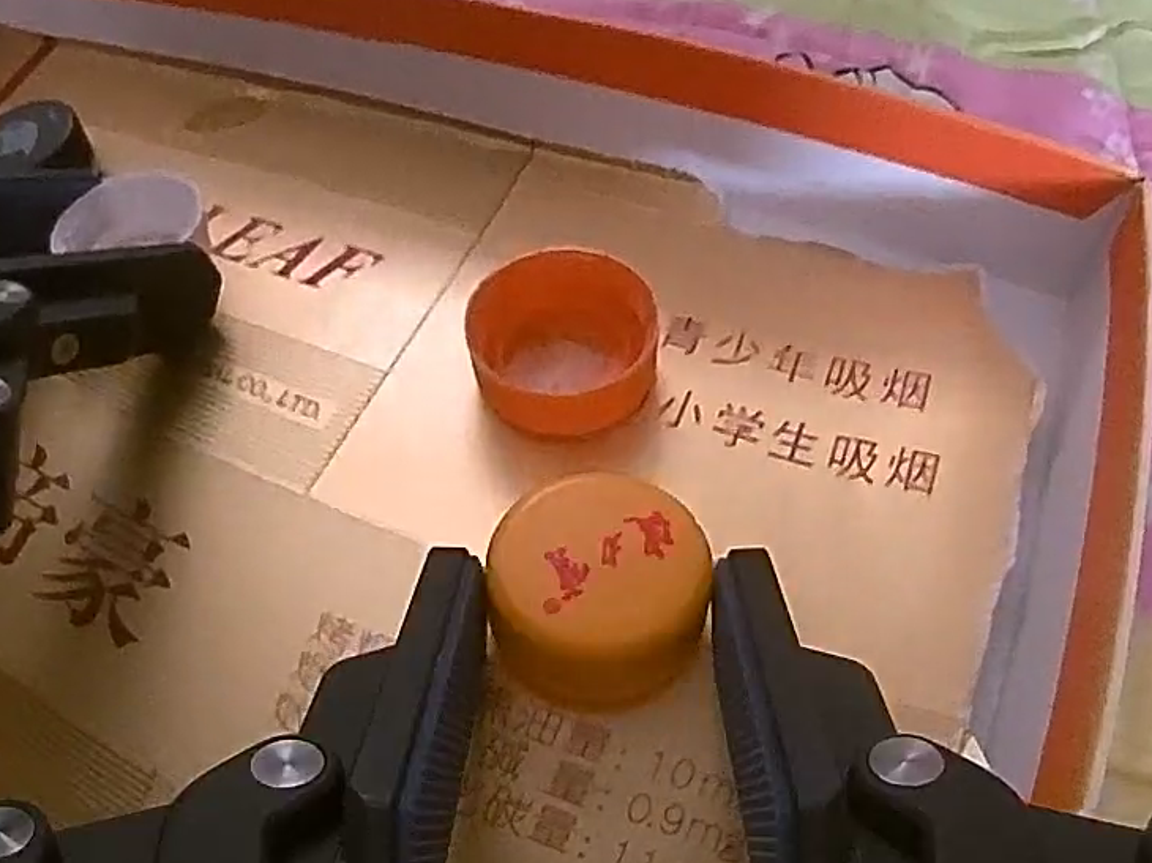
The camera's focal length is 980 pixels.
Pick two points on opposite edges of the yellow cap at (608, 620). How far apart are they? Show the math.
True span ≈ 3.2 cm
Endpoints: (581, 473), (624, 707)
Apparent span = √((624 - 581)² + (707 - 473)²) = 238 px
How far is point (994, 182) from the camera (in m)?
0.155
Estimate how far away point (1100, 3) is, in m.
0.230
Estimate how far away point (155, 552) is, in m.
0.137
